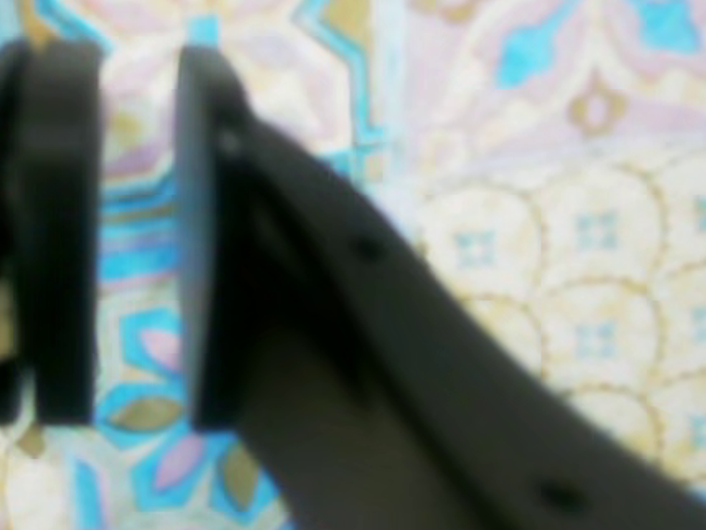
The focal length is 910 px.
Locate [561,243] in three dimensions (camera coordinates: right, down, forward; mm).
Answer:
(48, -6, 237)

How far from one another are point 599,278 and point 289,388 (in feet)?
0.534

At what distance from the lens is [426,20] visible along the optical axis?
0.211 meters

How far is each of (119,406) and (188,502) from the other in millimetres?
32

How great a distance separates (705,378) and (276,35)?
0.139 meters

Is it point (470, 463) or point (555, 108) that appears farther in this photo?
point (555, 108)

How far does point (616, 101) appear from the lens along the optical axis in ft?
0.750

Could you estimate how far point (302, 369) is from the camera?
8.9cm

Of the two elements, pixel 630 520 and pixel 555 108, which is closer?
pixel 630 520

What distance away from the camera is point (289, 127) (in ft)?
0.693

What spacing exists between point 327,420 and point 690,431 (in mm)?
198

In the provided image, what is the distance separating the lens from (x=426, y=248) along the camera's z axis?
22.9cm

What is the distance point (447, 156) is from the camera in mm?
223

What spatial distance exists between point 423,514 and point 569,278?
17.9 cm

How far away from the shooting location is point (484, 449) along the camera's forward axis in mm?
67

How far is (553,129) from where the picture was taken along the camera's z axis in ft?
0.746

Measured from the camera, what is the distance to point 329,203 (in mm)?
91

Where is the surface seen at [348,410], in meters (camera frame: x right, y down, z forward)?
(-0.001, 0.012, 0.080)

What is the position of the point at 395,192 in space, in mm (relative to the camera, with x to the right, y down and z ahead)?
(9, -17, 223)
